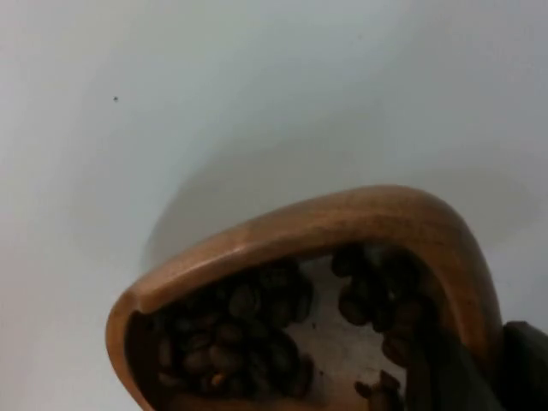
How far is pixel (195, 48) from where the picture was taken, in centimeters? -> Roughly 15.4 cm from the viewpoint.
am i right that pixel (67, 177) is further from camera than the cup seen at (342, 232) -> Yes.
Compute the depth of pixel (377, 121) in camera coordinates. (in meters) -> Estimated at 0.157 m.
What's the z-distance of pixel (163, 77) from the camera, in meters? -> Approximately 0.156 m.
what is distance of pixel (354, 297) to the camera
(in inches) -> Close to 5.6 in.
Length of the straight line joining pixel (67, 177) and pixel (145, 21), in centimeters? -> I get 5.2 cm.
